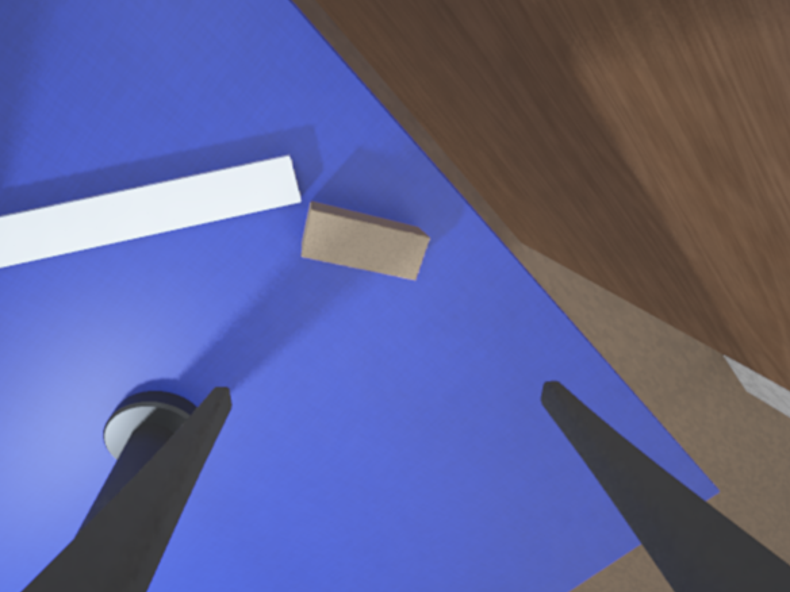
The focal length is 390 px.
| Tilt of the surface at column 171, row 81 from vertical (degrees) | 90 |
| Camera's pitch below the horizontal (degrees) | 63 |
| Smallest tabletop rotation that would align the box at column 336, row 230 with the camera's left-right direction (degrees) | 17 |
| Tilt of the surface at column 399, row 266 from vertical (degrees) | 90 |
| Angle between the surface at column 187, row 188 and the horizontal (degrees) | 0 |
